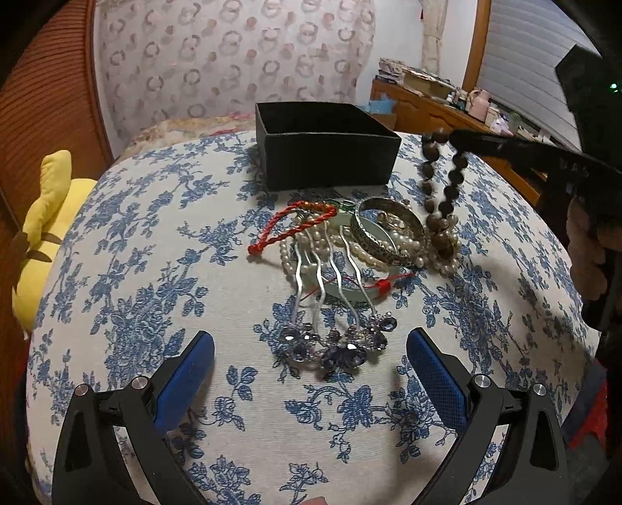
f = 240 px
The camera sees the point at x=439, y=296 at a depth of 15.5 cm.
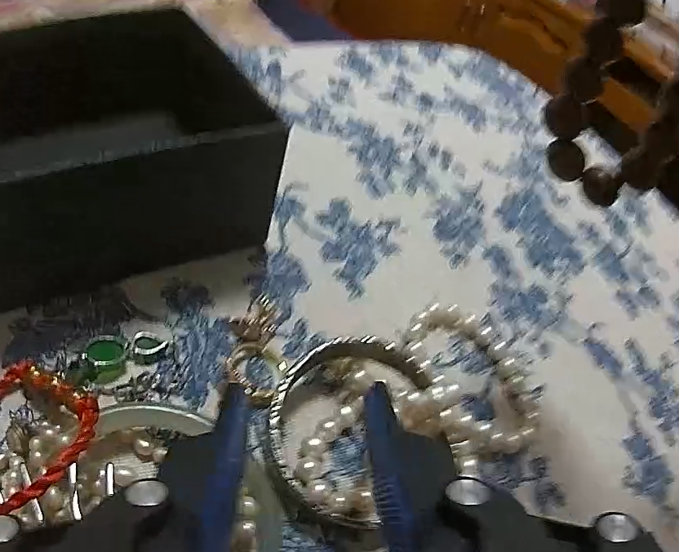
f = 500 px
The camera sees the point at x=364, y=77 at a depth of 33.2 cm.
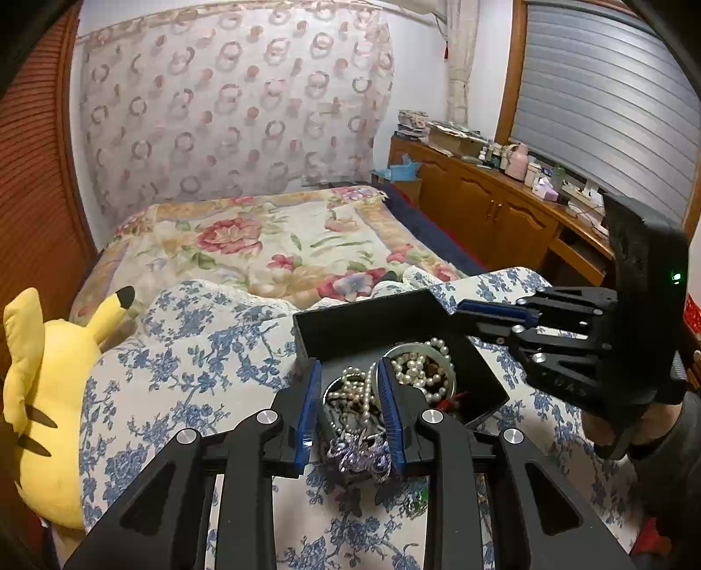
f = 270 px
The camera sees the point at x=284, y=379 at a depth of 22.5 cm.
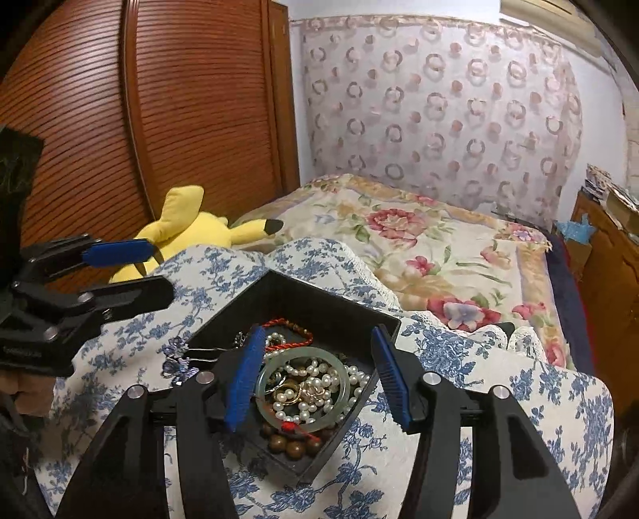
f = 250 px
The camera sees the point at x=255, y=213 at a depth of 101.7 cm.
